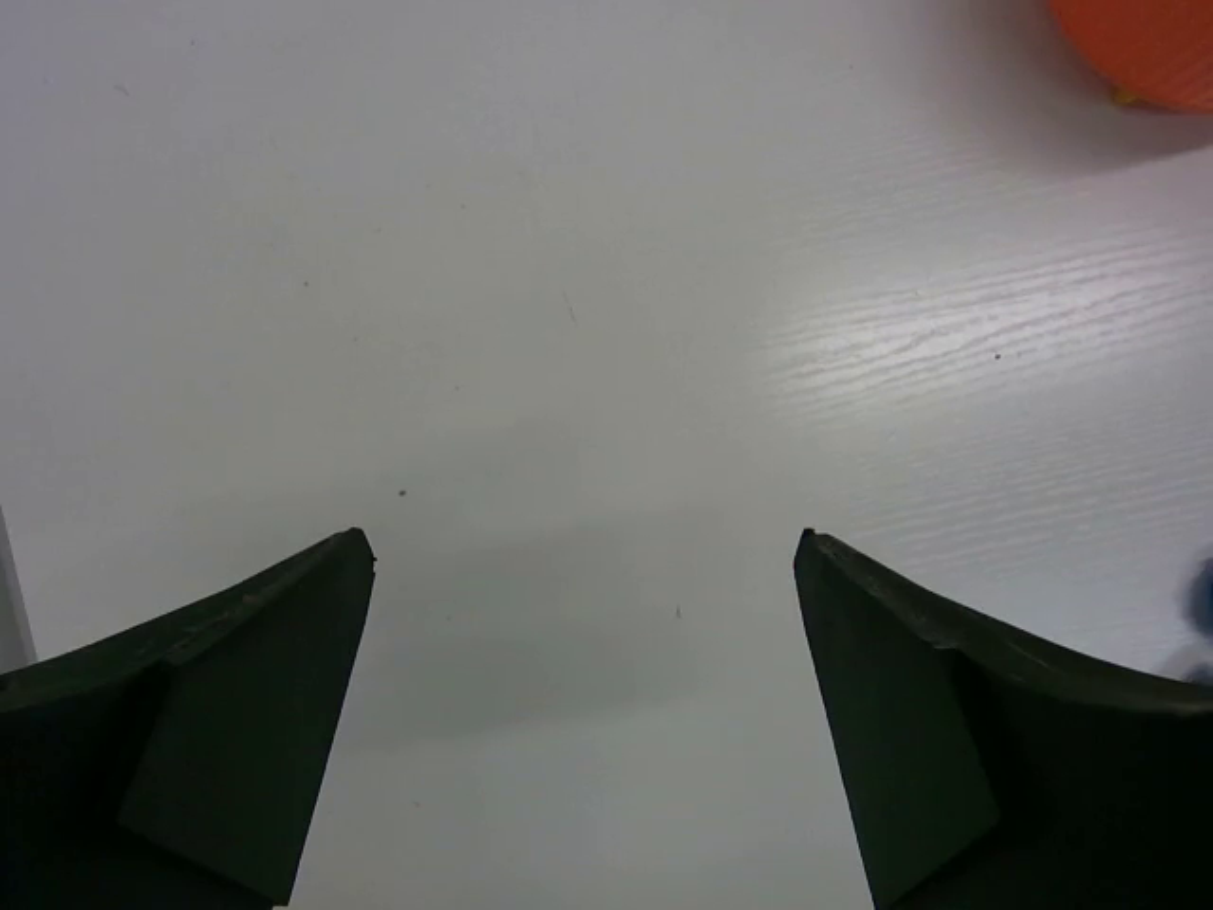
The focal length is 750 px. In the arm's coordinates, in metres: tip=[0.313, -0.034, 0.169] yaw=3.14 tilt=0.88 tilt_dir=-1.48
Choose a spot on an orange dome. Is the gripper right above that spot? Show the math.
Orange dome: at (1147, 46)
Where the gripper would land: (643, 502)
Offset right in the image ≈ 0.170 m
Offset up in the image ≈ 0.149 m
Image right, in the arm's axes = (cos(yaw), sin(yaw)) = (cos(3.14), sin(3.14)) = (-1.000, 0.002)
Image up, in the arm's axes = (-sin(yaw), cos(yaw)) = (-0.002, -1.000)
Move = offset right · image right + offset up · image up = 0.170 · (-1.000, 0.002) + 0.149 · (-0.002, -1.000) = (-0.170, -0.149) m
Target = tip + move = (0.313, -0.034) + (-0.170, -0.149) = (0.143, -0.183) m
Distance to move = √((-0.170)² + (-0.149)²) = 0.226 m
Lined up (within 0.02 m)? 0.226 ≥ 0.02, so no
